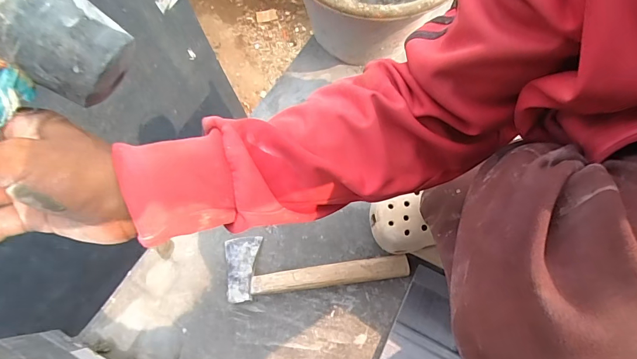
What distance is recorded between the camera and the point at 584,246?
0.146 meters

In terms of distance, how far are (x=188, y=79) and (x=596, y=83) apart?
80.78 inches

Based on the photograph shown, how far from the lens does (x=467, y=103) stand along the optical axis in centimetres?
26.7

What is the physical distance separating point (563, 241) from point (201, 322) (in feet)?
1.672

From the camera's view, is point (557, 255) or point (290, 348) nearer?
point (557, 255)

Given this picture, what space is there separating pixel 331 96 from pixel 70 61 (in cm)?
17.8

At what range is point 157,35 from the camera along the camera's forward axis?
1745 millimetres

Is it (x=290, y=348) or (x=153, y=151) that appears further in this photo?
(x=290, y=348)

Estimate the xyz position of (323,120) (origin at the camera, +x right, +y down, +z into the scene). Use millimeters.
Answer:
(4, -44, 278)

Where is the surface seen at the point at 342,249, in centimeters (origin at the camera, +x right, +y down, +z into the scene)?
(3.7, 10.7, 56.7)

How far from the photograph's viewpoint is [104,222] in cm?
23.8

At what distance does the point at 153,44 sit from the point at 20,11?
175.1cm

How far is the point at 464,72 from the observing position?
0.247 metres

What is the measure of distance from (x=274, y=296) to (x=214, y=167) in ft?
1.147

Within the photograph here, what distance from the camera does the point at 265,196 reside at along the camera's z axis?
0.845 feet

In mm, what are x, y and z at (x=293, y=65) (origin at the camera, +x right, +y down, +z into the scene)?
(-43, -197, 648)

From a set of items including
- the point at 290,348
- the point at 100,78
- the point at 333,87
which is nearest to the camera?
the point at 100,78

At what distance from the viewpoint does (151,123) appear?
6.639 ft

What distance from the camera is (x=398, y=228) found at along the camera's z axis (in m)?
0.471

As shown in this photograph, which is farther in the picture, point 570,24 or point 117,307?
point 117,307

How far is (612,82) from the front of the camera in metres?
0.186

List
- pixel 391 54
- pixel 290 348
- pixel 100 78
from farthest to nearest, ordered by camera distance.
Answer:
pixel 391 54
pixel 290 348
pixel 100 78

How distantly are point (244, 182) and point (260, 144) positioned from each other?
0.105 feet
